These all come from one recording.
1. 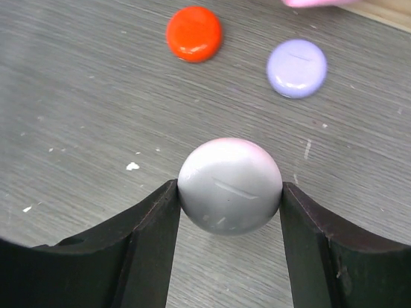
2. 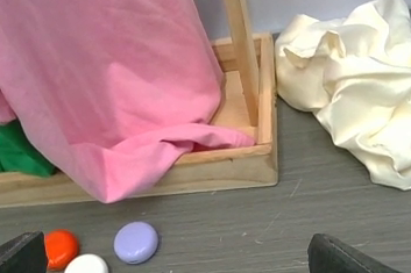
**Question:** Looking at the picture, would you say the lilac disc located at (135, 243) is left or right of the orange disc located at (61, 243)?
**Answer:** Right.

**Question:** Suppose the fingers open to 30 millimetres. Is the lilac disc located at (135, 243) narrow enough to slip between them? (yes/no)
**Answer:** No.

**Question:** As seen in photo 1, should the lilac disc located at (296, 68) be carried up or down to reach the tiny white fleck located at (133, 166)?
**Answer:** Down.

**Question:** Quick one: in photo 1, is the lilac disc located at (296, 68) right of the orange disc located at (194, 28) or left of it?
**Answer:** Right.

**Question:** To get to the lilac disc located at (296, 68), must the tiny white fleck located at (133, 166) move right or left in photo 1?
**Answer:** Right.

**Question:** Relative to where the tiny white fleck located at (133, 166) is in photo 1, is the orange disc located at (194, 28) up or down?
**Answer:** Up.

